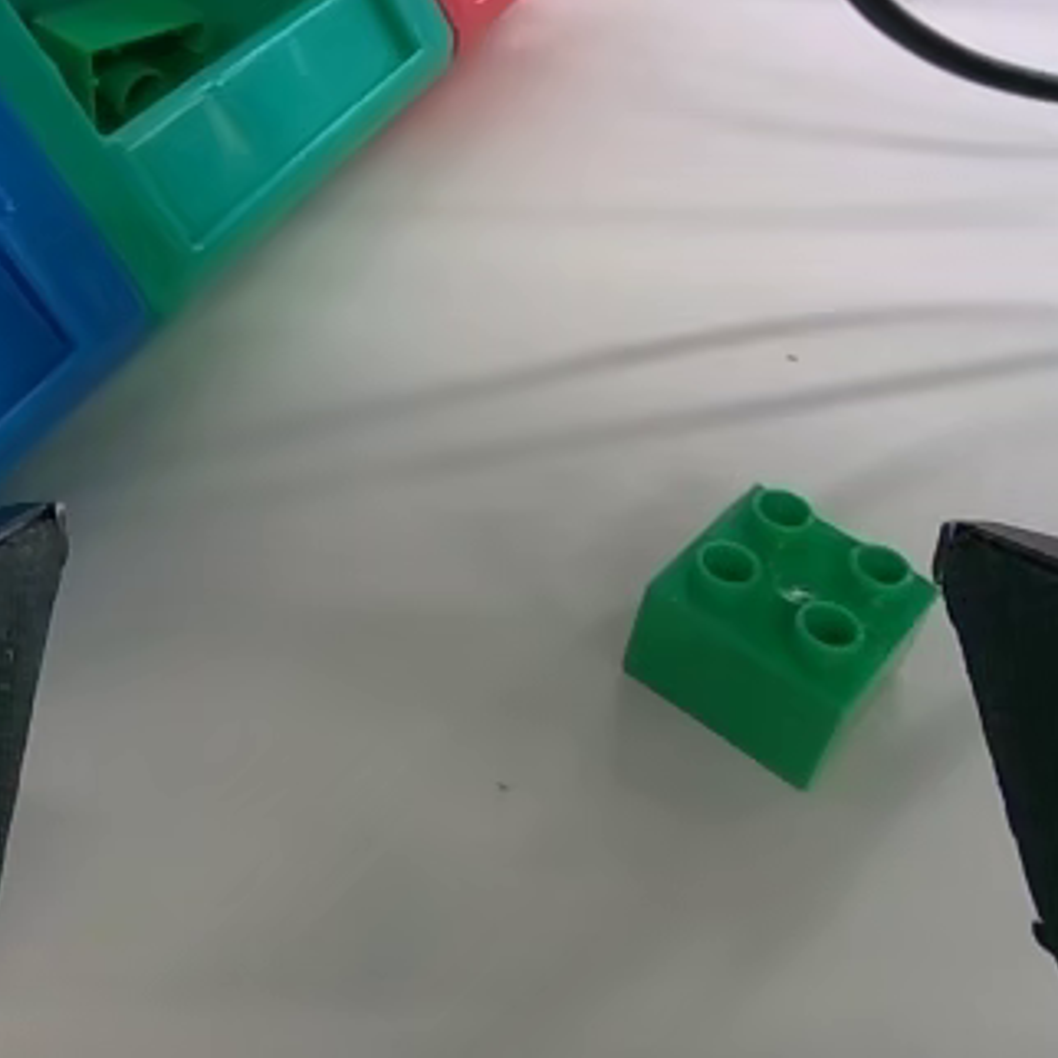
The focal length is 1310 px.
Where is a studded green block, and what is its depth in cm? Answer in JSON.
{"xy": [777, 619], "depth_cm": 18.1}
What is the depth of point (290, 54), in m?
0.24
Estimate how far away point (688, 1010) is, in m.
0.16
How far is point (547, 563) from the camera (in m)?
0.21
